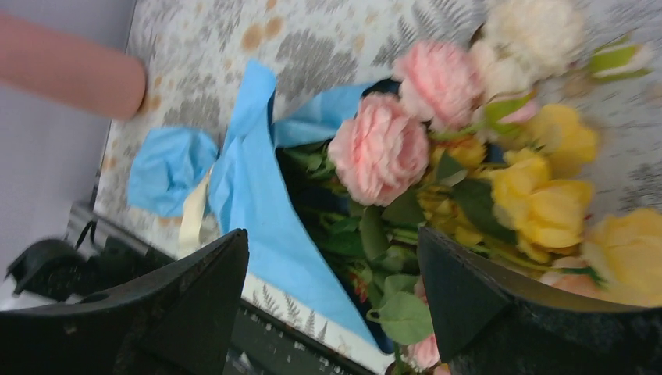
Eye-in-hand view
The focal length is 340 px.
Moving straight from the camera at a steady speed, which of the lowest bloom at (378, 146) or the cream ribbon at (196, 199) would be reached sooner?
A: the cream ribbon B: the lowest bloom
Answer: B: the lowest bloom
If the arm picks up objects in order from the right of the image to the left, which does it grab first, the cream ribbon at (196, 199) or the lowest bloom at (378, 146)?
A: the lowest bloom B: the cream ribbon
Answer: A: the lowest bloom
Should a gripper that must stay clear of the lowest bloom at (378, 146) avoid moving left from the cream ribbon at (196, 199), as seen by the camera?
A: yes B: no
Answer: B: no
